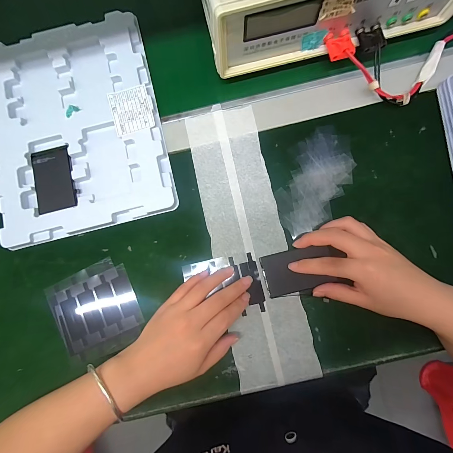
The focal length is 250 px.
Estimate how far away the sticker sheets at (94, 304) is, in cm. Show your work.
Opposite edges: (79, 271), (114, 353)
Actual size ≈ 10.7 cm
Size in pixels = √((114 − 79)² + (353 − 271)²) = 89 px
Distance from the camera = focal length × actual size ÷ size in pixels = 250 × 10.7 ÷ 89 = 30.1 cm
